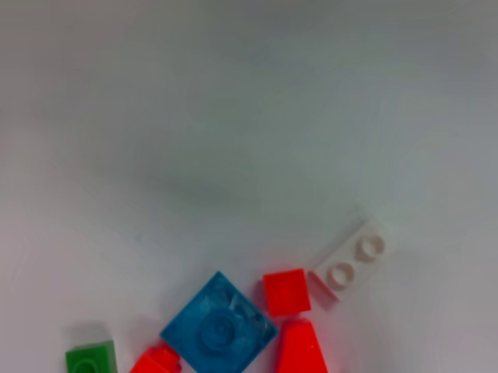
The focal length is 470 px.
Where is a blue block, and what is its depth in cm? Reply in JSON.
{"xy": [220, 332], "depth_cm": 17.7}
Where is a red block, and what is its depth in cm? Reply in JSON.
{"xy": [285, 289], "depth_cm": 17.7}
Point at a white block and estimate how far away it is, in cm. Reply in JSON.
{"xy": [350, 266], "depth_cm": 18.0}
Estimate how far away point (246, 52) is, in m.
0.200
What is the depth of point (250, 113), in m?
0.197
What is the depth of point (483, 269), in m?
0.190
